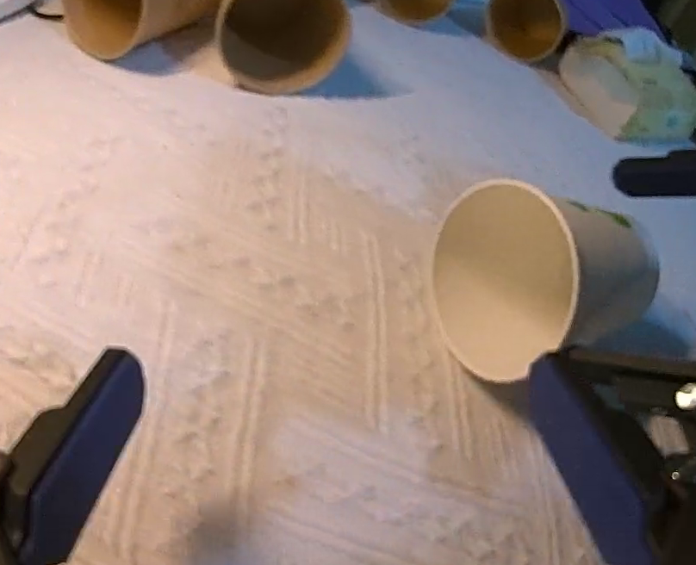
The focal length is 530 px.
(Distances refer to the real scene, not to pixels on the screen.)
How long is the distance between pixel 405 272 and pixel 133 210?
0.11m

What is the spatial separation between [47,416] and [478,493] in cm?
13.7

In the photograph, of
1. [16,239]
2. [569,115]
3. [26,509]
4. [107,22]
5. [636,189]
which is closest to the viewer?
[26,509]

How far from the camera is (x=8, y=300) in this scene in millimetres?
152

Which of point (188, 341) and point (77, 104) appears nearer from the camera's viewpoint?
point (188, 341)

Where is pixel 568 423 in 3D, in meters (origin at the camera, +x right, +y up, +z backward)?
(0.043, -0.029, -0.096)

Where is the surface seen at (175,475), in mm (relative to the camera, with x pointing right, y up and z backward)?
(-49, -57, -141)

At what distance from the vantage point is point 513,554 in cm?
15.5

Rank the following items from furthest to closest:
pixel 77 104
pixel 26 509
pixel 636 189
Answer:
pixel 77 104 > pixel 636 189 > pixel 26 509

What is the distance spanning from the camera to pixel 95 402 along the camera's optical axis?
0.300 feet

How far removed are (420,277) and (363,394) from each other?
64mm

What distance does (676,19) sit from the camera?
85.9cm

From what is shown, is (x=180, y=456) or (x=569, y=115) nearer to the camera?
(x=180, y=456)

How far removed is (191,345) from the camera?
0.17 meters

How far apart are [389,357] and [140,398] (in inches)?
3.95

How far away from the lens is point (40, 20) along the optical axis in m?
0.26

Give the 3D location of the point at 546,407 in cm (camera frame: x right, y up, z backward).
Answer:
(4.3, -2.8, -10.6)

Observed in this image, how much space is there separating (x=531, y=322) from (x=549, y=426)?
85 millimetres

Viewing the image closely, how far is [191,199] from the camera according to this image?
8.19 inches

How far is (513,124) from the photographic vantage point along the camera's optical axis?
333mm

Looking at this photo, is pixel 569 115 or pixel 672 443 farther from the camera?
pixel 569 115

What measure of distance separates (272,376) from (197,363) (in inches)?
0.99

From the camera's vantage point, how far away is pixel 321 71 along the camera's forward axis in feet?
0.91
